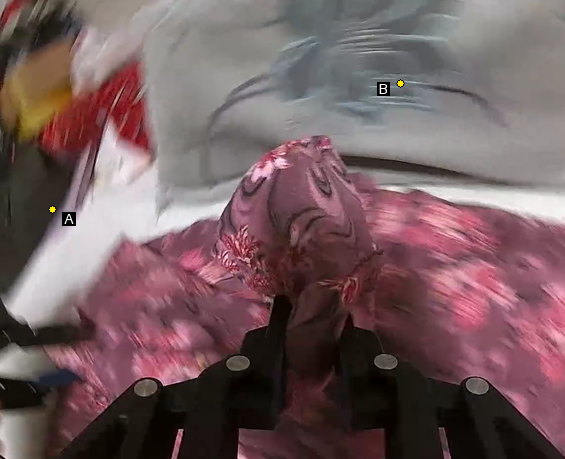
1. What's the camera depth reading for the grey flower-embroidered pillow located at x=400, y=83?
208 millimetres.
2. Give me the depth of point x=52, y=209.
501 millimetres.
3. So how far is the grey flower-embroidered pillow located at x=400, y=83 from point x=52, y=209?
649 millimetres.
